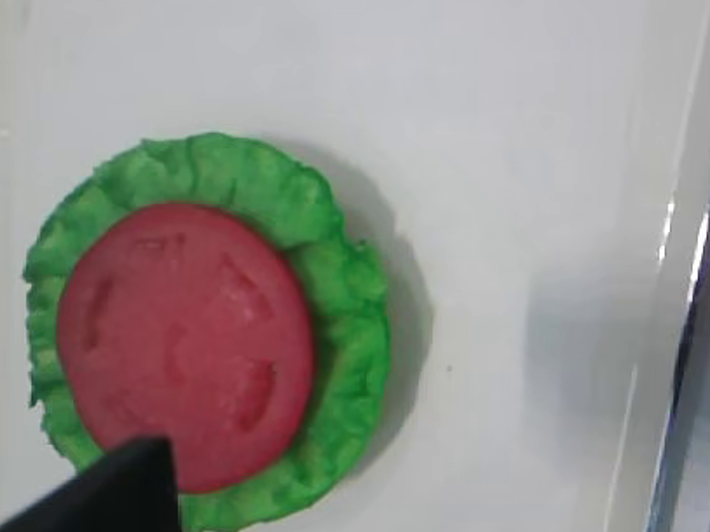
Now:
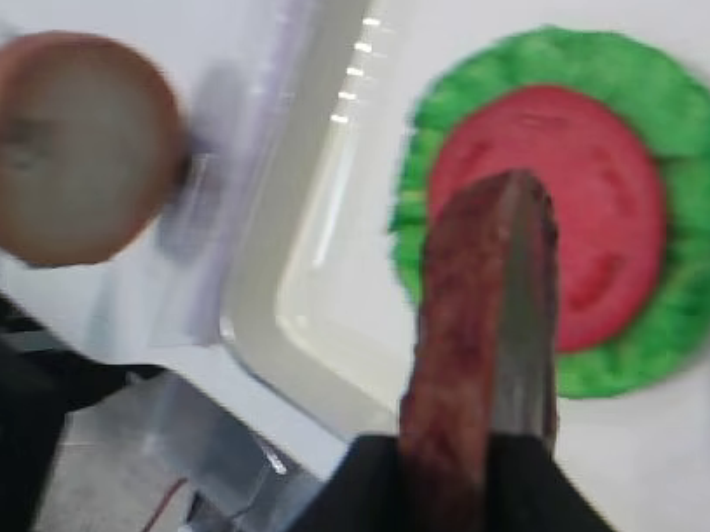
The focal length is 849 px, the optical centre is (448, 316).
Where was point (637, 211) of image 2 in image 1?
[277, 310]
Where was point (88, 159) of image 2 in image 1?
out of view
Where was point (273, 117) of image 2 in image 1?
out of view
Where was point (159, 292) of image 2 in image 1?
out of view
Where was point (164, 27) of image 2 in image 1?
out of view
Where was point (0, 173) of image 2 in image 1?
out of view
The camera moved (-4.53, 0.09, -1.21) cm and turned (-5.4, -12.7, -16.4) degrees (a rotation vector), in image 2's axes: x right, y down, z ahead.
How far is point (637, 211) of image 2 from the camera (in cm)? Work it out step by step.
In image 1: (277, 310)
Lens distortion: small
Without the rotation = (277, 310) rotated by (5.4, 12.7, 16.4) degrees = (484, 210)
Parallax in x = 484 - 637 = -153 px
Pixels from centre = 484 - 448 = 36 px
Depth = (focal length * move right - pixels from centre * move ahead) / parallax = (849 * (-4.53) - 36 * (-1.21)) / (-153) = (-3845.97 - (-43.56)) / (-153) = -3802.41 / (-153) = 24.9 cm
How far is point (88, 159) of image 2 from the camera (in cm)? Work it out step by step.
In image 1: out of view, so can't triangulate
Estimated depth ~ 32.6 cm
